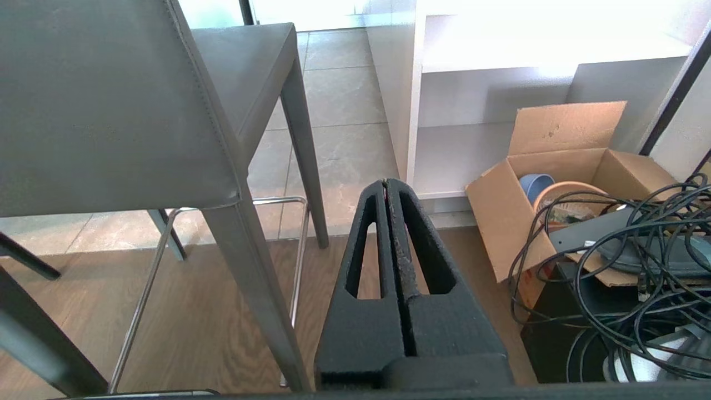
Q1. The grey stool @ (111,105) to the surface at (593,133), how far, in centimeters?
A1. 90.1 cm

Q2. Estimate the distance from the camera to the grey stool @ (111,105). Use centimeters.
A2. 24.7 cm

Q3. Which object lies further away from the lens, the surface at (92,209) or the surface at (433,136)?
A3. The surface at (433,136)

Q4. the surface at (333,204) vs the surface at (405,158), which is further away
A4. The surface at (333,204)

Q5. What's the camera's distance to the surface at (593,133), in centimeters?
A5. 80.1 cm

Q6. Find which of the surface at (497,309) and the surface at (19,98) lies farther from the camera.
A6. The surface at (497,309)

Q7. Measure the straight-line distance from the surface at (405,158) to the surface at (433,136). Use centimeters.
A7. 27.4 cm

Q8. How far do you reckon the surface at (497,309) is from the surface at (92,209), in centimeters?
A8. 78.4 cm

